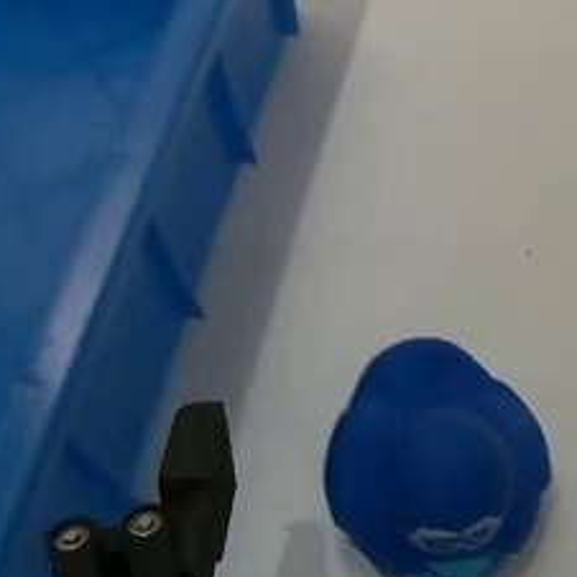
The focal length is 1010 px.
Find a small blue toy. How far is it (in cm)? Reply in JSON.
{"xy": [437, 455], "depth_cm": 18.9}
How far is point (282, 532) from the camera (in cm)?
22.2
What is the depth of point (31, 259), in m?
0.260
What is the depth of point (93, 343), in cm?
17.7
